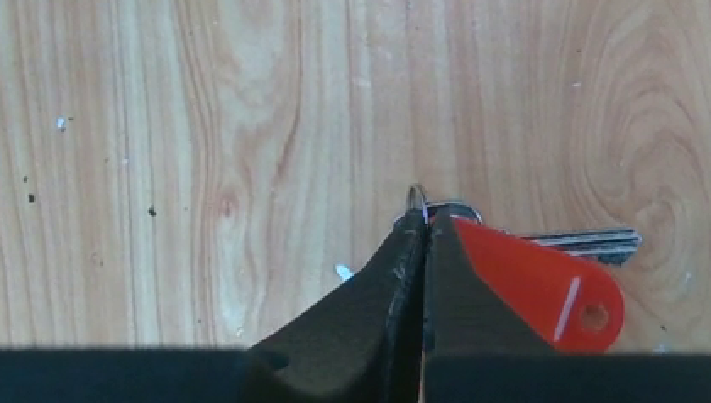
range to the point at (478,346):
8.2 centimeters
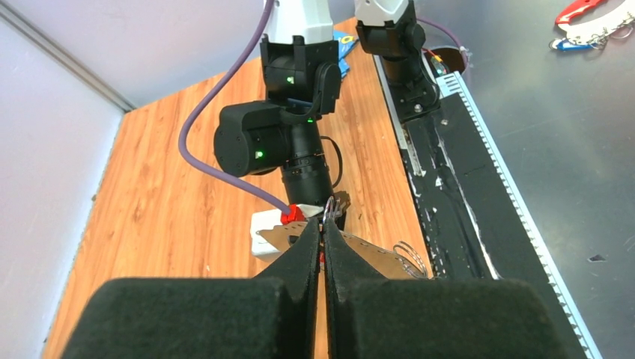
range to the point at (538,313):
3.3 centimeters
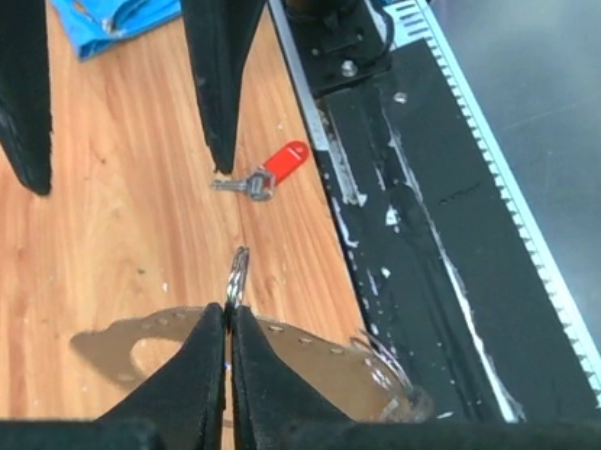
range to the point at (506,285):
43.4 centimeters
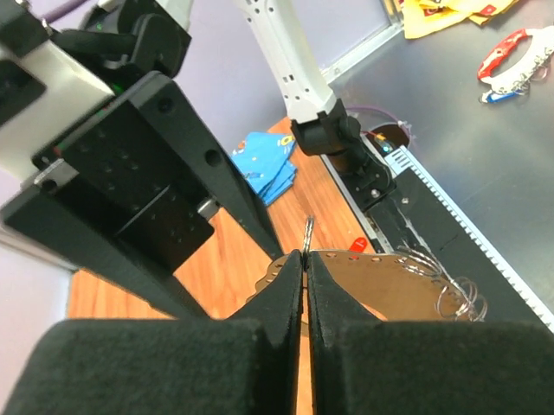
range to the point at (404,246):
52.0 centimeters
